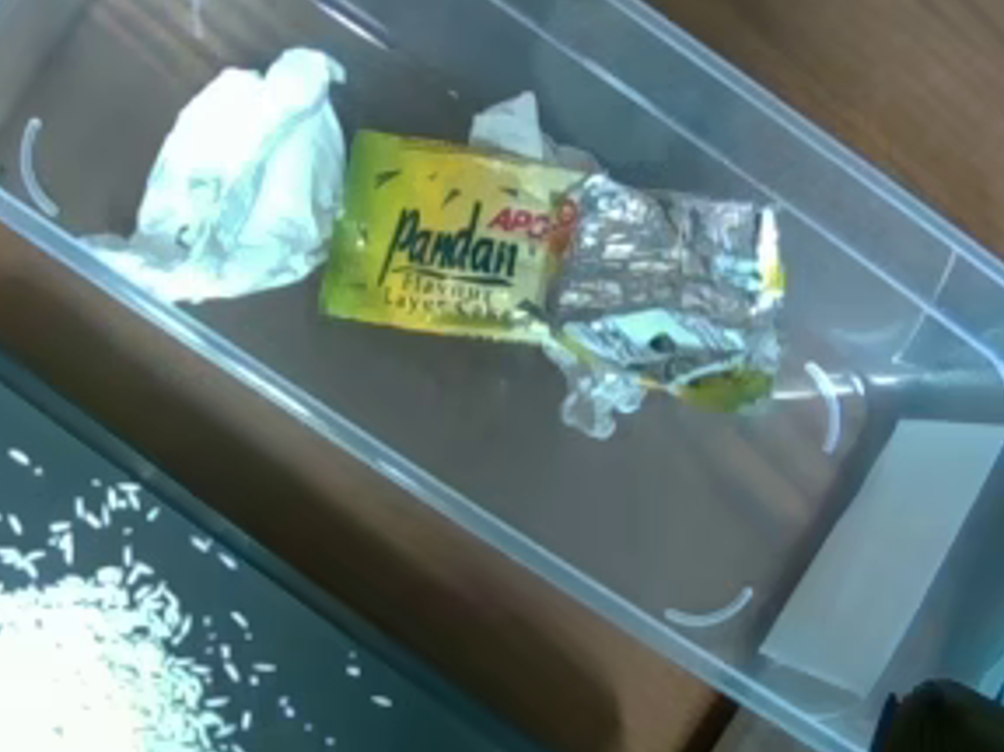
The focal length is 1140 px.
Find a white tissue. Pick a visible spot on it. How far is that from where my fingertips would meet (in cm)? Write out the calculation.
Where the fingertips would meet: at (329, 747), depth: about 9.5 cm
White tissue: at (243, 183), depth: about 32.6 cm
Ahead = object depth - fingertip depth = 32.6 - 9.5 = 23.1 cm
Right of the fingertips: about -2.7 cm
Down from the fingertips: about -8.0 cm
Straight-line distance = sqrt(ahead^2 + right^2 + down^2) = sqrt(23.1^2 + (-2.7)^2 + (-8.0)^2) = 24.6 cm
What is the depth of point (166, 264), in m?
0.319
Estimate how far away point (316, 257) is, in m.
0.337
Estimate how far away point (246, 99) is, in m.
0.329
